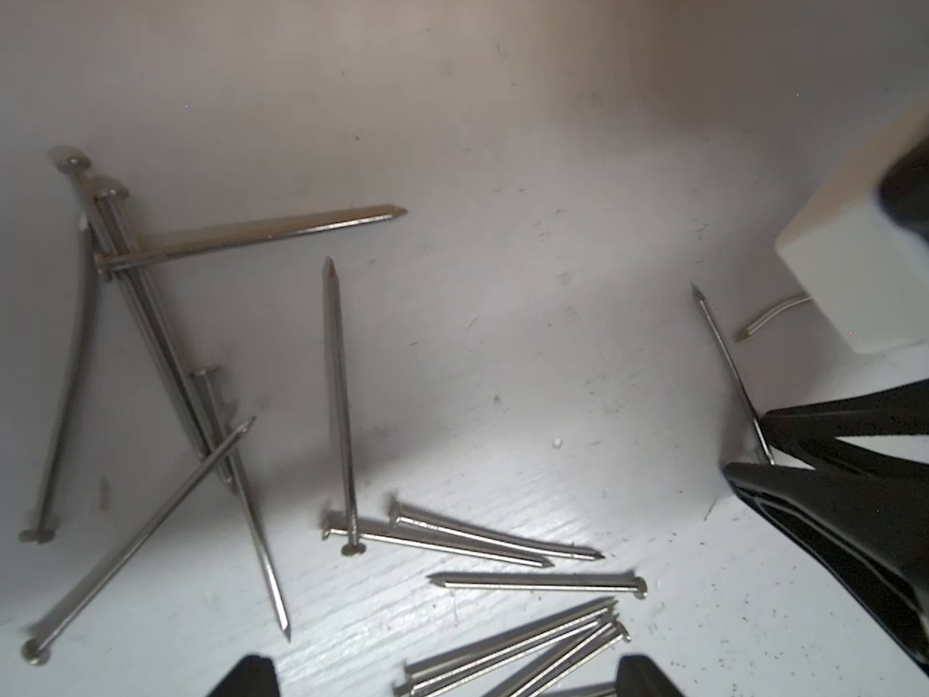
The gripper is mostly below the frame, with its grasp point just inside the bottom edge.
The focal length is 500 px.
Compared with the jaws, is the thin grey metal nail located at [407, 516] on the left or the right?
Left, that's it.
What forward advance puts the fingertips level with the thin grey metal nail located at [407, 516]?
Around 2.0 inches to go.
